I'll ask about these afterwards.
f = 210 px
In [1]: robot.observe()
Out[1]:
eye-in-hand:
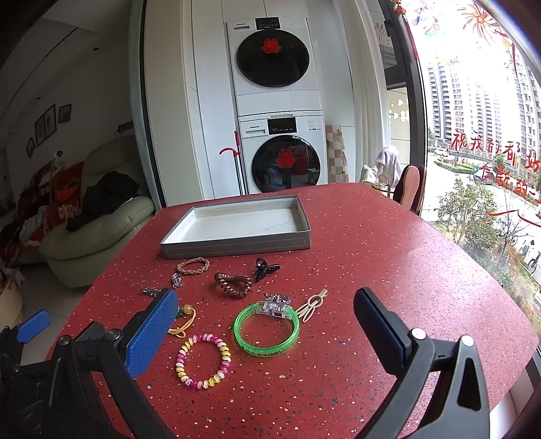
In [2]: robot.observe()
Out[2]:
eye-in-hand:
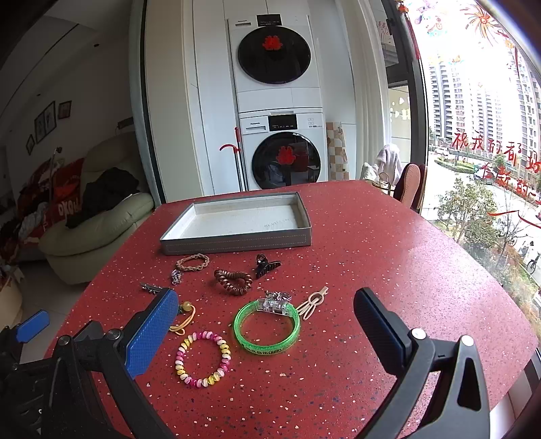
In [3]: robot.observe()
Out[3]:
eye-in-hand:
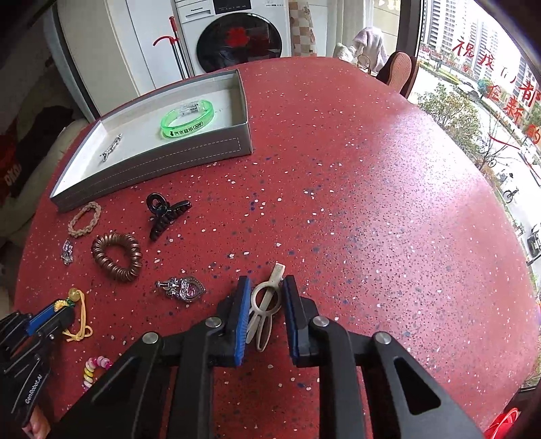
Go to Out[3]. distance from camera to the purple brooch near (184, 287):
13 cm
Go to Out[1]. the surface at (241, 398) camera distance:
15 cm
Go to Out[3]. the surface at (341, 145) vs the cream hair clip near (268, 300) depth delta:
7 cm
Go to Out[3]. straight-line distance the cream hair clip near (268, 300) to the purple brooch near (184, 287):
6 cm
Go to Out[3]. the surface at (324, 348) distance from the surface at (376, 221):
12 cm
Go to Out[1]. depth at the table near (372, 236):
38 cm
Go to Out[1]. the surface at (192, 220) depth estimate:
54 cm
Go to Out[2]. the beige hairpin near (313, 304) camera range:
24 cm
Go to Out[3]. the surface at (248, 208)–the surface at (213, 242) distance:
4 cm
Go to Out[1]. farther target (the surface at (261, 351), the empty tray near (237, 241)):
the empty tray near (237, 241)
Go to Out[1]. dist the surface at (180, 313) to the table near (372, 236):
37 cm
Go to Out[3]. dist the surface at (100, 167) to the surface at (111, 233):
16 cm
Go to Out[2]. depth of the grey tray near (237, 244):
37 cm
